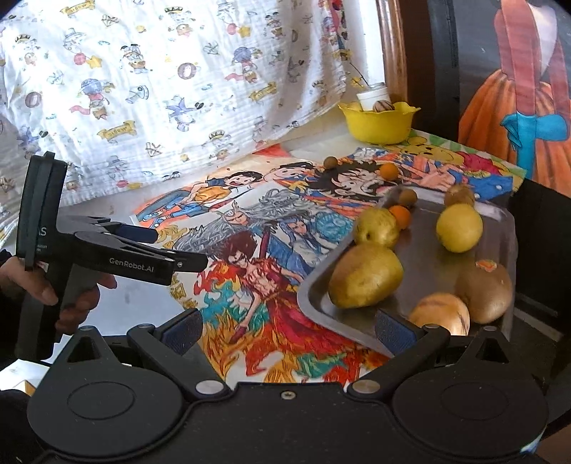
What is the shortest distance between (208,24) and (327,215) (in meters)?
0.435

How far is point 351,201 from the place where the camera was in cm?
40.8

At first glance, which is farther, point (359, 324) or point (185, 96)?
point (185, 96)

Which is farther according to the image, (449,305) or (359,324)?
(359,324)

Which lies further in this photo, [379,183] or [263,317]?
[379,183]

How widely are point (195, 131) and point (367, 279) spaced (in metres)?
0.424

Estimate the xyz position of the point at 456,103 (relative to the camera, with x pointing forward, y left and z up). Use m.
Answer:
(0.688, -0.582, 0.493)

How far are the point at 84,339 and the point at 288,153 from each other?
63.1 centimetres

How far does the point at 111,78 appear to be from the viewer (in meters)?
0.321

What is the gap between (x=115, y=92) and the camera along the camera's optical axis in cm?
33.8

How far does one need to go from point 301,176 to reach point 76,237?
419 mm

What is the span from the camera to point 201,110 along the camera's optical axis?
44.5cm

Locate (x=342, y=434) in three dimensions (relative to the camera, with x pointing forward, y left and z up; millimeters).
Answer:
(39, -10, -35)

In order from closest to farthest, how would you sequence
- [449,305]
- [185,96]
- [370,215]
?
[449,305]
[370,215]
[185,96]

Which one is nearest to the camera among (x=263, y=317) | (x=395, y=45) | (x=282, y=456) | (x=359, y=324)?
(x=282, y=456)

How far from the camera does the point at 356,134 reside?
0.633 m

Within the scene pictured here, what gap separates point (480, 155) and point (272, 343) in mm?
662

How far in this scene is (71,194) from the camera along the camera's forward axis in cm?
37.0

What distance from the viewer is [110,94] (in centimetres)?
33.4

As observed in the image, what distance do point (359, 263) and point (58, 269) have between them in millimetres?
247

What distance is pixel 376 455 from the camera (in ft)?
0.110

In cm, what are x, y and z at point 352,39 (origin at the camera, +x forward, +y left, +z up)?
(60.0, -19.1, 61.5)

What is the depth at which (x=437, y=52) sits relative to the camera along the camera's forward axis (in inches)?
24.62
